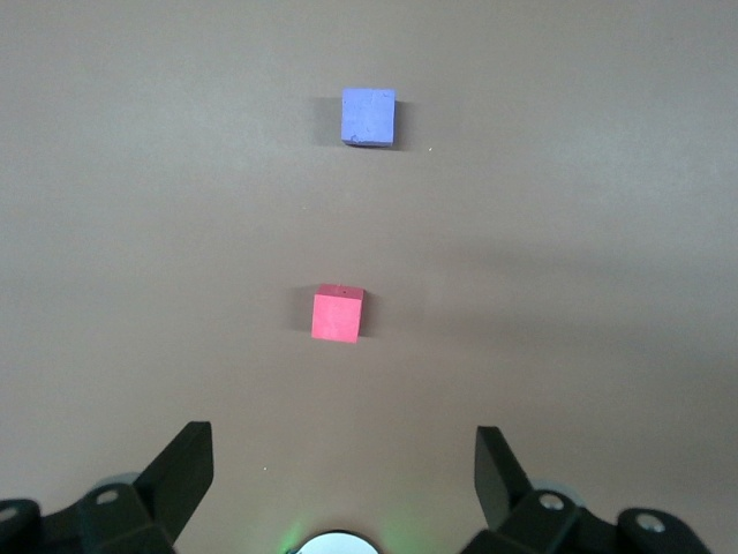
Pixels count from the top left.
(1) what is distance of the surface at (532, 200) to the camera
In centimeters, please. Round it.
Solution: Around 59 centimeters.
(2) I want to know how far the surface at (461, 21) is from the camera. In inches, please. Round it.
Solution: 22 inches, roughly.
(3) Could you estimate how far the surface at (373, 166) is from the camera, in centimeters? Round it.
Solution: Depth: 59 centimeters.
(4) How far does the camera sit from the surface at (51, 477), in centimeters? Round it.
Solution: 70 centimeters or so.
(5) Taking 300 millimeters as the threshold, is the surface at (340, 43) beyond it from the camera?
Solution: Yes.
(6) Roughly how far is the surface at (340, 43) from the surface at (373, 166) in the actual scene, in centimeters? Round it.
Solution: Straight line: 16 centimeters.
